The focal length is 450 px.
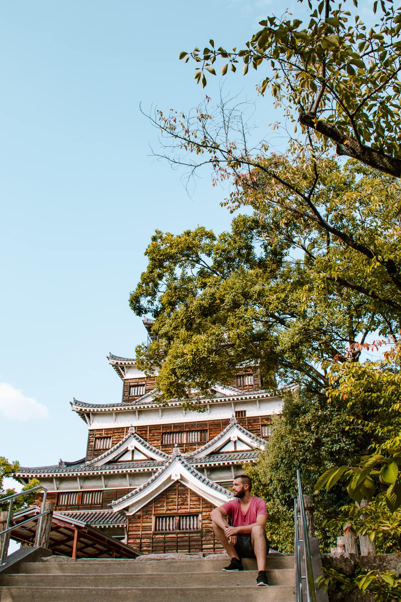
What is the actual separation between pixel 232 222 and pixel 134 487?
15.6 meters

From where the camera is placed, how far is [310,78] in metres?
5.11

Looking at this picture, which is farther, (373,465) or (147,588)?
(147,588)

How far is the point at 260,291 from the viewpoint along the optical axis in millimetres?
11501

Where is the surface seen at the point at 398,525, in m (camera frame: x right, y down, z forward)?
(2.60, 2.94, 5.96)

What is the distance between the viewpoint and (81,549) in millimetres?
14806

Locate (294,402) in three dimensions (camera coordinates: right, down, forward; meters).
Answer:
(2.70, 2.90, 12.97)

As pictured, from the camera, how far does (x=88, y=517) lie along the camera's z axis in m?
21.9

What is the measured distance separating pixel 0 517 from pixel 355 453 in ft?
25.8

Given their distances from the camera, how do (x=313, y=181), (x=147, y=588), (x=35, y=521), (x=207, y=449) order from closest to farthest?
(x=147, y=588)
(x=313, y=181)
(x=35, y=521)
(x=207, y=449)

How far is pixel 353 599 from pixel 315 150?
21.0 ft

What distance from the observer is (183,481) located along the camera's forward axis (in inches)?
674

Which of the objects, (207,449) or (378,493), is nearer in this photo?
(378,493)

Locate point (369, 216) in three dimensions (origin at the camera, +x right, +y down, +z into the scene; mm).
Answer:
(3795, -1892, 10104)

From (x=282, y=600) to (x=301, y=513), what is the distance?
78 cm

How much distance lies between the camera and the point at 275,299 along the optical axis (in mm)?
11197

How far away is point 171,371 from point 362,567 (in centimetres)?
673

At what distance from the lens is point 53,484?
24.3m

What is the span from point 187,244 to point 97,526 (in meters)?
14.3

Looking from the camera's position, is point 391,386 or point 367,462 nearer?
point 367,462

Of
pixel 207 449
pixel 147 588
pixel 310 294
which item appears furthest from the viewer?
pixel 207 449

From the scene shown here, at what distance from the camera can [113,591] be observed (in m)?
4.43

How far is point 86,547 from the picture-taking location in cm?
1481
